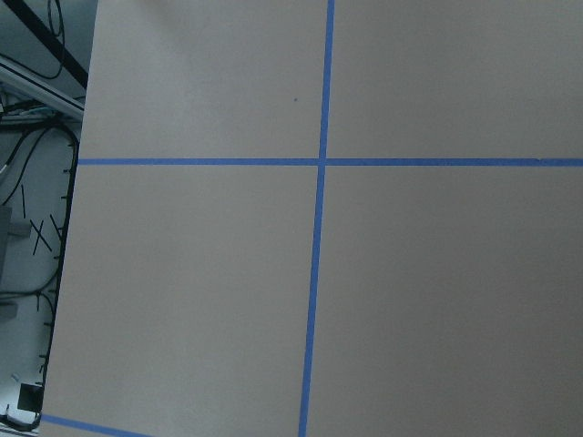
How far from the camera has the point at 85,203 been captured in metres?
0.663

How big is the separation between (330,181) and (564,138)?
288 mm

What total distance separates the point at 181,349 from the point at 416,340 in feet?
1.045

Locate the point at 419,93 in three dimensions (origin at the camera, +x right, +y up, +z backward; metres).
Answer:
(0.169, 0.168, -0.559)

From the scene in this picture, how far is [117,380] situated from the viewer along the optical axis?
0.611m

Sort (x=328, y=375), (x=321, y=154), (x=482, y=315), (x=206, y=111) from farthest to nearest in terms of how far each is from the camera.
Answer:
(x=206, y=111)
(x=321, y=154)
(x=328, y=375)
(x=482, y=315)

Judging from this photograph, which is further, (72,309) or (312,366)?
(72,309)

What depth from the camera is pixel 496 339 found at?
0.498 meters

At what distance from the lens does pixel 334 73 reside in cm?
59.1

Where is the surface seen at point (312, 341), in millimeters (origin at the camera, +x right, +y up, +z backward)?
(28, -158, -551)

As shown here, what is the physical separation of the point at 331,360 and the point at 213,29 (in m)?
0.514

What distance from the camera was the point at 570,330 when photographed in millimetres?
481

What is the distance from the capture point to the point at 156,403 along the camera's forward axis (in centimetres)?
59.2

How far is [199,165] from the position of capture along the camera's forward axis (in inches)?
24.54

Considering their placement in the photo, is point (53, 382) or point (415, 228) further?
point (53, 382)

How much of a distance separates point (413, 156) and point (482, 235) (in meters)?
0.131

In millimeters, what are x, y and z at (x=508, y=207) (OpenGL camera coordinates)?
(264, 16, -514)

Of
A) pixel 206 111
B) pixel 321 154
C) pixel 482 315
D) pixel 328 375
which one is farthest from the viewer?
pixel 206 111

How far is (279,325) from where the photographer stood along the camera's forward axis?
0.564 metres

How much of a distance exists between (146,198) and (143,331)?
195 millimetres

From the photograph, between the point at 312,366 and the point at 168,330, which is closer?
the point at 312,366

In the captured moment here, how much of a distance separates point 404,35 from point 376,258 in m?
0.304

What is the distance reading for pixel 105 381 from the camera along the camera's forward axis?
0.615m
